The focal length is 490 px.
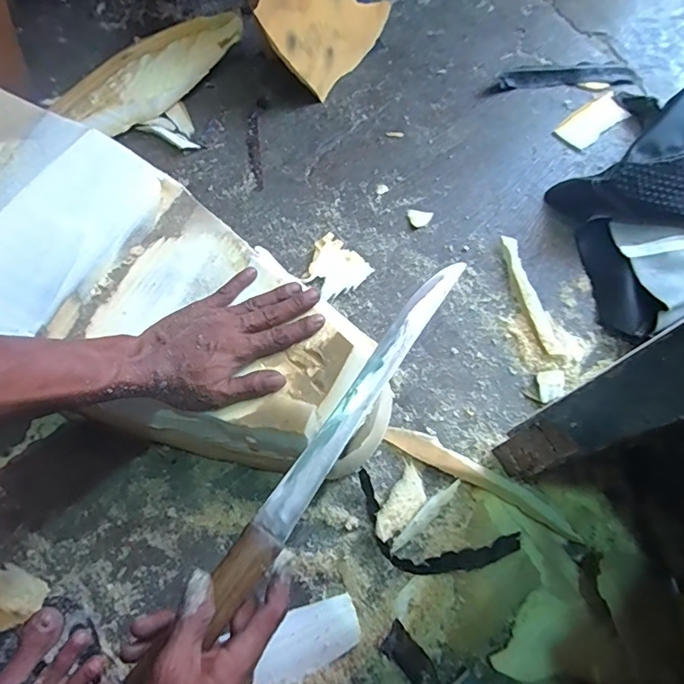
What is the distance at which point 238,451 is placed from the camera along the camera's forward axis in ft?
1.666

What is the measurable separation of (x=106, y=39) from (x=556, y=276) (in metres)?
0.784

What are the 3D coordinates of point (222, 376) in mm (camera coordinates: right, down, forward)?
(-107, 31, 437)

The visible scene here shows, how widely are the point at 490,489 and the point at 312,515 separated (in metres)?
0.202

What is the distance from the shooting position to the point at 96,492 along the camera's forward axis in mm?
539

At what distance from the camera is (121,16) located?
2.595ft

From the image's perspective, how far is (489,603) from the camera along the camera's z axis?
20.28 inches

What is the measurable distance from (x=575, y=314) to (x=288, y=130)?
0.493m

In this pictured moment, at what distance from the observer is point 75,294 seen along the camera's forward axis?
0.486 metres

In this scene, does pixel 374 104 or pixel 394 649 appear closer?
pixel 394 649

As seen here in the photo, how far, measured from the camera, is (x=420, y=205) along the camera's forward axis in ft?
2.313

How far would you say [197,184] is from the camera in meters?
0.694

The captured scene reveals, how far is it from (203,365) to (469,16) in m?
0.805

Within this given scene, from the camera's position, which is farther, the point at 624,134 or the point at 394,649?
the point at 624,134

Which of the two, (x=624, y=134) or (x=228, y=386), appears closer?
(x=228, y=386)

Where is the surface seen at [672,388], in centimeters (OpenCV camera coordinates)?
(21.4, 3.0, 31.8)

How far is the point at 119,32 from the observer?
2.566 ft

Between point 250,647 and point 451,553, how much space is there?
0.255 meters

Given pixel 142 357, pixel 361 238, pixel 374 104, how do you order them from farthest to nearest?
1. pixel 374 104
2. pixel 361 238
3. pixel 142 357

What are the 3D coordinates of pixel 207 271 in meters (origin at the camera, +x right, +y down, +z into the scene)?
(-0.141, -0.074, 0.514)

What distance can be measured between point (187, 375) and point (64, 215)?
0.718 feet

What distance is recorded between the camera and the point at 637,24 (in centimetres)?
106.4

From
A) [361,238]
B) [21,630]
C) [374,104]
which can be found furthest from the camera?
[374,104]
